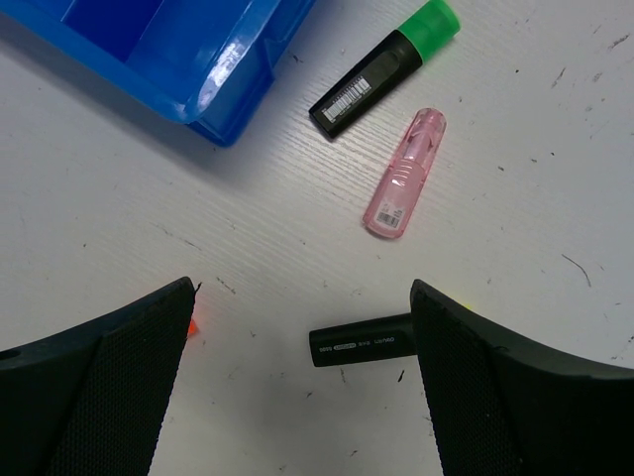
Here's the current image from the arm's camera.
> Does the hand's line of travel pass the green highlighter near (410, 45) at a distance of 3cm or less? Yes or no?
no
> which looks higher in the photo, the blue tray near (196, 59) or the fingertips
the blue tray near (196, 59)
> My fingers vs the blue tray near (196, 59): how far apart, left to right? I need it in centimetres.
7.1cm to the left
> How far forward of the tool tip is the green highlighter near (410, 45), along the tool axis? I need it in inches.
6.2in
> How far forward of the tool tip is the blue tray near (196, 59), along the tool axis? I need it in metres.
0.161m
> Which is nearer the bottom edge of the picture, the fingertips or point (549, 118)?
the fingertips
